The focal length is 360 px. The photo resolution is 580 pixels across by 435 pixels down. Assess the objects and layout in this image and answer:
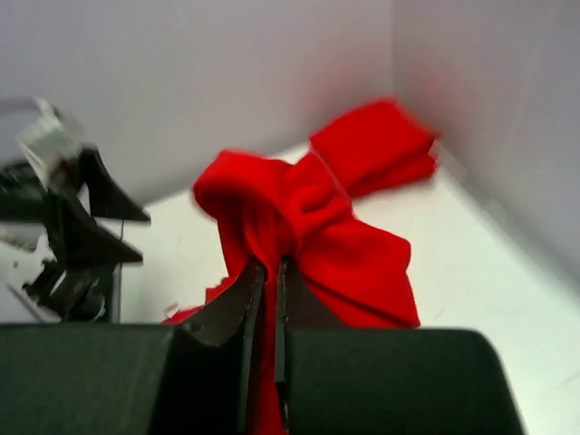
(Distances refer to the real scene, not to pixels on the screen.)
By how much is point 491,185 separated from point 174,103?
649 millimetres

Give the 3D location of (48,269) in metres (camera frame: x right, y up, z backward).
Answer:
(-0.399, -0.077, -0.579)

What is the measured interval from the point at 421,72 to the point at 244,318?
774 millimetres

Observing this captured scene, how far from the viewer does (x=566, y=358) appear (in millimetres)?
472

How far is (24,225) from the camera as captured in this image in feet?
1.284

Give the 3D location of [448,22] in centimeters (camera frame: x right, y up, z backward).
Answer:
(26.4, 33.6, -58.8)

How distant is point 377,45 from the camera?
2.613 feet

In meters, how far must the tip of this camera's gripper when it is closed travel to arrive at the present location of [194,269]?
0.597

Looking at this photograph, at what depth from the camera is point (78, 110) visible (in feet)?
2.307

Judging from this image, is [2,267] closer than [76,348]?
No

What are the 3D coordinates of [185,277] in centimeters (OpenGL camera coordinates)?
(-20.8, -10.9, -70.4)

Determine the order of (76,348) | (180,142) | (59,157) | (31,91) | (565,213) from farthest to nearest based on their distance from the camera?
1. (180,142)
2. (31,91)
3. (565,213)
4. (59,157)
5. (76,348)

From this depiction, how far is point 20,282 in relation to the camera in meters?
0.557

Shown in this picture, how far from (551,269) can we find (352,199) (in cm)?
35.4

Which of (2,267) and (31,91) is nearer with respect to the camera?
(2,267)

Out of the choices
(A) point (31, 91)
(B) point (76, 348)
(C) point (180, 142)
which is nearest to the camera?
(B) point (76, 348)

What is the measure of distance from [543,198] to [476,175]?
0.513 ft

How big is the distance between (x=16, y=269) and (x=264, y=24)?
61.8 centimetres

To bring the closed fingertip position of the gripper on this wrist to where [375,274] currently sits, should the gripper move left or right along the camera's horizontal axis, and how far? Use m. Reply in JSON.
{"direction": "right", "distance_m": 0.044}

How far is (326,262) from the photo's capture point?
0.501 feet

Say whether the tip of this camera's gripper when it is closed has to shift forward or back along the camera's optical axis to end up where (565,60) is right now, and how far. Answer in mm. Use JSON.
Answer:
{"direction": "forward", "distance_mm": 266}

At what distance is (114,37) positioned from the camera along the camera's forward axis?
63.5cm

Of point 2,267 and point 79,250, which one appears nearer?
point 79,250

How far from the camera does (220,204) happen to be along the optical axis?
153 mm

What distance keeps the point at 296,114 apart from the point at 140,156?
1.247 feet

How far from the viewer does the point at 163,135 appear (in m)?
0.798

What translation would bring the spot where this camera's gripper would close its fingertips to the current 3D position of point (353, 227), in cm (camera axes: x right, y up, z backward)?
(3.5, 1.4, -1.0)
